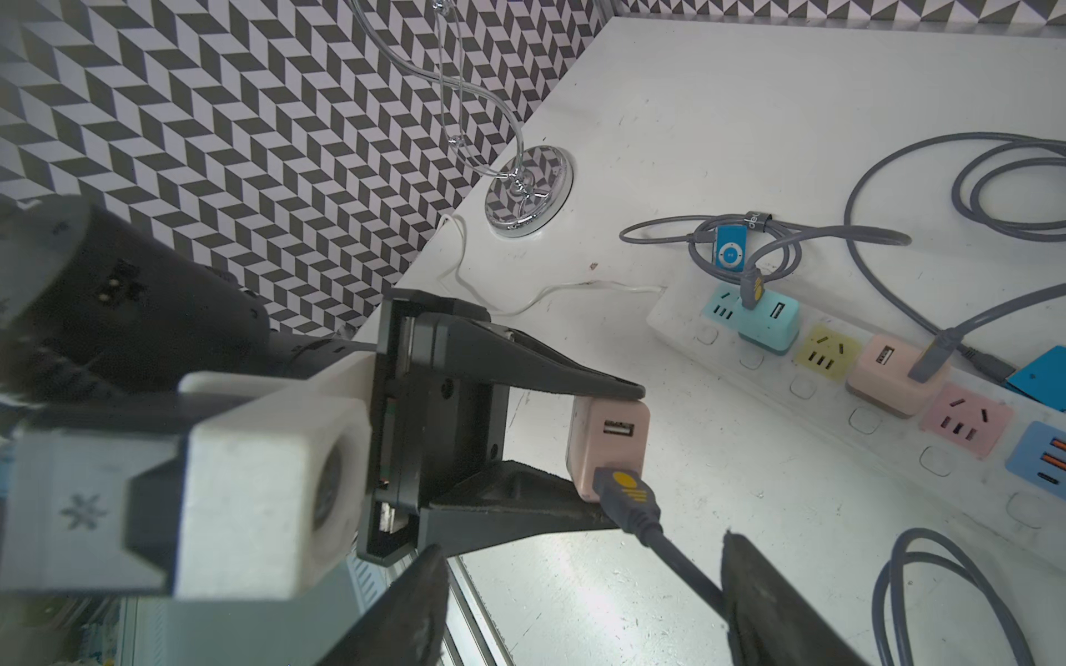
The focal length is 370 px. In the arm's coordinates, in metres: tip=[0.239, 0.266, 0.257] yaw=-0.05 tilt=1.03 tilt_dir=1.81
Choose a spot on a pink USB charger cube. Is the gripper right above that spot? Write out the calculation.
Pink USB charger cube: at (605, 444)
Going straight down, the gripper lands at: (699, 565)
Offset right in the image ≈ -0.003 m
Offset up in the image ≈ 0.037 m
Image right, in the arm's axes = (cos(yaw), sin(yaw)) = (cos(-0.05), sin(-0.05)) = (0.999, -0.050)
Image up, in the arm's axes = (-sin(yaw), cos(yaw)) = (0.050, 0.999)
Move = offset right * image right + offset up * image up = -0.003 * (0.999, -0.050) + 0.037 * (0.050, 0.999) = (-0.001, 0.037) m
New position = tip + move = (0.239, 0.266) + (-0.001, 0.037) = (0.238, 0.303) m
Length of the move = sqrt((-0.001)^2 + 0.037^2) = 0.037 m
Lined up (within 0.02 m)? 0.037 >= 0.02, so no
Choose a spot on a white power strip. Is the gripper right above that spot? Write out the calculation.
White power strip: at (708, 338)
Going straight down, the gripper lands at: (699, 565)
Offset right in the image ≈ 0.039 m
Offset up in the image ≈ 0.165 m
Image right, in the arm's axes = (cos(yaw), sin(yaw)) = (cos(-0.05), sin(-0.05)) = (0.999, -0.050)
Image up, in the arm's axes = (-sin(yaw), cos(yaw)) = (0.050, 0.999)
Move = offset right * image right + offset up * image up = 0.039 * (0.999, -0.050) + 0.165 * (0.050, 0.999) = (0.047, 0.163) m
New position = tip + move = (0.239, 0.266) + (0.047, 0.163) = (0.286, 0.429) m
Length of the move = sqrt(0.047^2 + 0.163^2) = 0.170 m
Lined up (within 0.02 m)? 0.170 >= 0.02, so no
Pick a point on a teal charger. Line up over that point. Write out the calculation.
Teal charger: at (770, 324)
Going straight down, the gripper lands at: (699, 565)
Offset right in the image ≈ 0.084 m
Offset up in the image ≈ 0.153 m
Image right, in the arm's axes = (cos(yaw), sin(yaw)) = (cos(-0.05), sin(-0.05)) = (0.999, -0.050)
Image up, in the arm's axes = (-sin(yaw), cos(yaw)) = (0.050, 0.999)
Move = offset right * image right + offset up * image up = 0.084 * (0.999, -0.050) + 0.153 * (0.050, 0.999) = (0.092, 0.149) m
New position = tip + move = (0.239, 0.266) + (0.092, 0.149) = (0.331, 0.415) m
Length of the move = sqrt(0.092^2 + 0.149^2) = 0.175 m
Lined up already (within 0.02 m)? 0.175 >= 0.02, so no
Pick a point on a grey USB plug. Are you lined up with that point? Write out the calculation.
Grey USB plug: at (625, 499)
Going straight down, the gripper lands at: (699, 565)
Offset right in the image ≈ 0.007 m (measured parallel to the ground, though from here the point appears left of the landing spot)
Offset up in the image ≈ 0.016 m
Image right, in the arm's axes = (cos(yaw), sin(yaw)) = (cos(-0.05), sin(-0.05)) = (0.999, -0.050)
Image up, in the arm's axes = (-sin(yaw), cos(yaw)) = (0.050, 0.999)
Move = offset right * image right + offset up * image up = 0.007 * (0.999, -0.050) + 0.016 * (0.050, 0.999) = (0.008, 0.016) m
New position = tip + move = (0.239, 0.266) + (0.008, 0.016) = (0.247, 0.282) m
Length of the move = sqrt(0.008^2 + 0.016^2) = 0.018 m
Lined up (within 0.02 m)? 0.018 < 0.02, so yes
